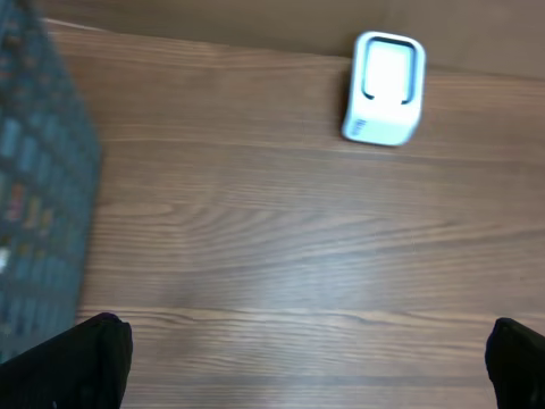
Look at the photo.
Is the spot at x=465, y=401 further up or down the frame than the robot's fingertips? down
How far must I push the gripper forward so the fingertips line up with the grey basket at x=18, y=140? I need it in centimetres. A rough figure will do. roughly 17 centimetres
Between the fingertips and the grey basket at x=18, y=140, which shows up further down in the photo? the fingertips
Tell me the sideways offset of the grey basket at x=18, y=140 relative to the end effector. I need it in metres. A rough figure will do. left by 0.19 metres
